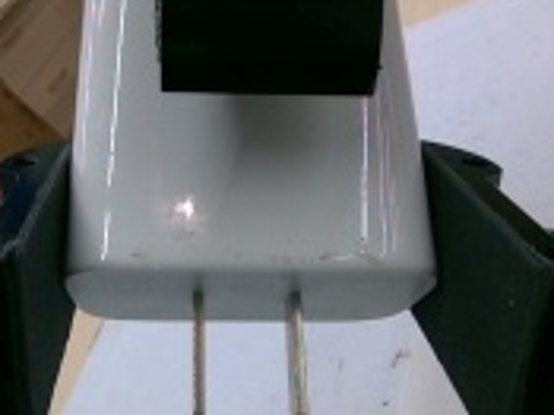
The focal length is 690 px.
Give the depth of the charger at column 239, row 172 relative to the camera. Round it. Tell me briefly.
Answer: About 9 cm.
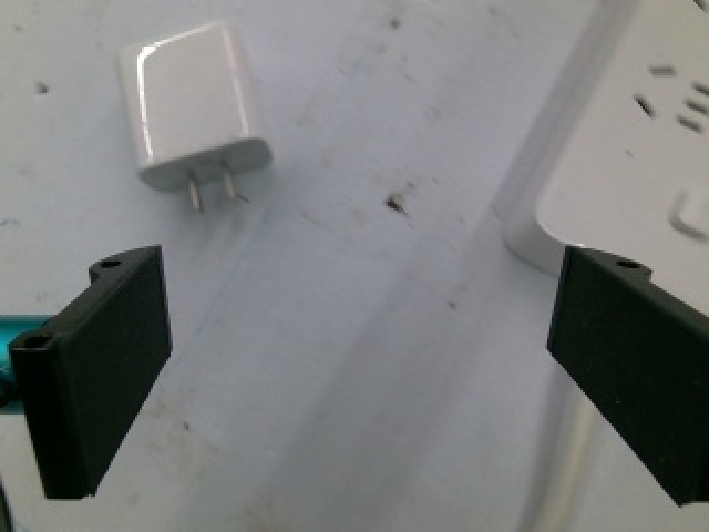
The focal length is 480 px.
Give the depth of the point at column 91, row 256 relative to the camera. Round it. Tell me briefly.
Answer: About 18 cm.
